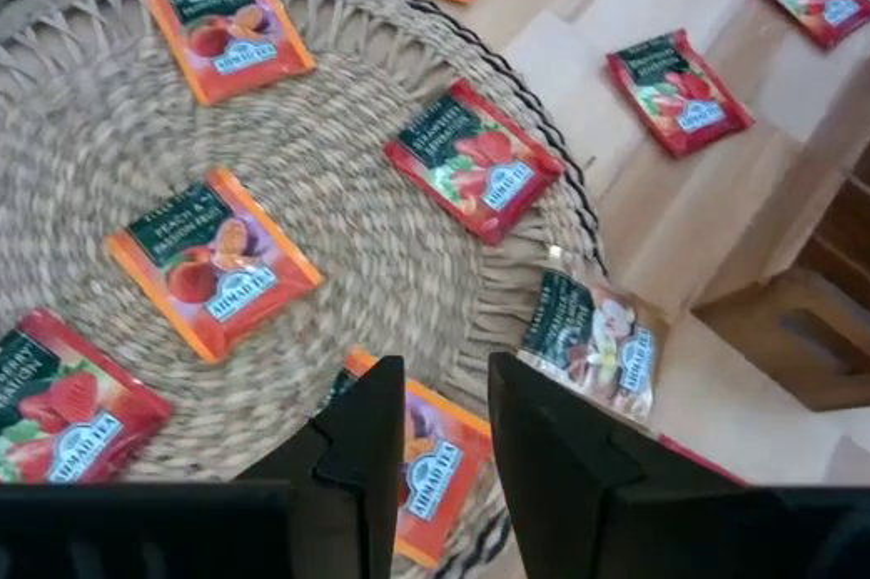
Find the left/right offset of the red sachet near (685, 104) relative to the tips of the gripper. 15.6 centimetres to the right.
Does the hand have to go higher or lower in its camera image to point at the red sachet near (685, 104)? Up.
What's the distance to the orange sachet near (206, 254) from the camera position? 24.4 centimetres.
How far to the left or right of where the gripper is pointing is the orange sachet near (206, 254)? 9.8 centimetres to the left.
